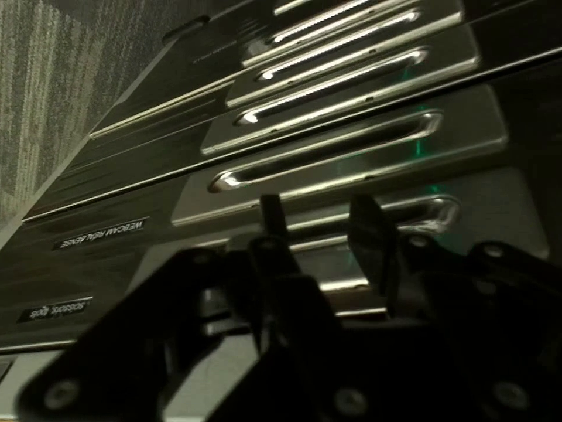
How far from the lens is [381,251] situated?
0.135 m

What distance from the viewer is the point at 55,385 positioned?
0.250 ft

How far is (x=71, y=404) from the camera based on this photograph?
0.072 meters

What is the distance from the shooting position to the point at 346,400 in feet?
0.227
